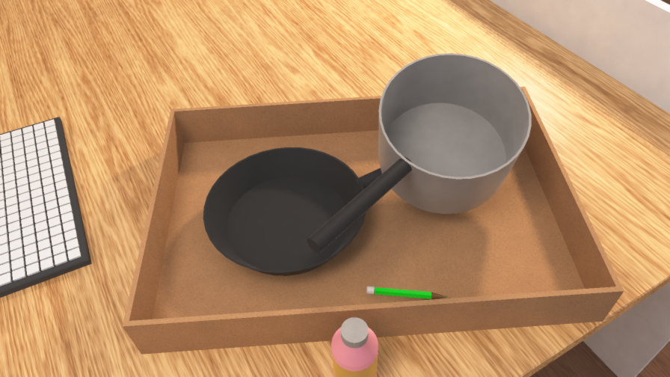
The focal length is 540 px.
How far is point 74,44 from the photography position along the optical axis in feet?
3.877

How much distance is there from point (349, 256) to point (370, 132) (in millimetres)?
268

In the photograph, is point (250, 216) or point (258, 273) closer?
point (258, 273)

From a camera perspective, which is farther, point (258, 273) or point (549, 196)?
point (549, 196)

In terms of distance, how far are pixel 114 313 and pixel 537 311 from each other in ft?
1.823

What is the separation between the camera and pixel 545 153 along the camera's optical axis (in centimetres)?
83.1

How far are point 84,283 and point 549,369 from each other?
1171mm

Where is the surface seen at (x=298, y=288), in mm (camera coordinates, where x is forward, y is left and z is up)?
(746, 50, -138)

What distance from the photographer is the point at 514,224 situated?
80.8 centimetres

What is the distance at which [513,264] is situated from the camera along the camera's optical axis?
0.761 meters

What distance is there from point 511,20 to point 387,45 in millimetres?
290

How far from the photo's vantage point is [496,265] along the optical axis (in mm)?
761

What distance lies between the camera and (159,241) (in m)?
0.775

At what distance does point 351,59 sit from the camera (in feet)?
3.642

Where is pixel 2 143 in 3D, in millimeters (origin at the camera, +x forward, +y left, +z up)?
(947, 585, 80)

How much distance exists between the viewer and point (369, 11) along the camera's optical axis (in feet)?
4.047

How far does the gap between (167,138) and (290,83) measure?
30.3cm

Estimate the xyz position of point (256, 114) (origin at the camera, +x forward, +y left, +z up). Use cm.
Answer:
(91.5, 13.4, 12.5)

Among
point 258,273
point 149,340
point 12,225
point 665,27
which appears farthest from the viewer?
point 665,27

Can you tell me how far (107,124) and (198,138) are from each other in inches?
7.53

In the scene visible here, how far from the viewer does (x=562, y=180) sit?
0.777 m

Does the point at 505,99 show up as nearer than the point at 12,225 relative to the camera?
Yes

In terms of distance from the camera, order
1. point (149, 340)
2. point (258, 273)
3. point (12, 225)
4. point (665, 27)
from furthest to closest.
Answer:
point (665, 27)
point (12, 225)
point (258, 273)
point (149, 340)
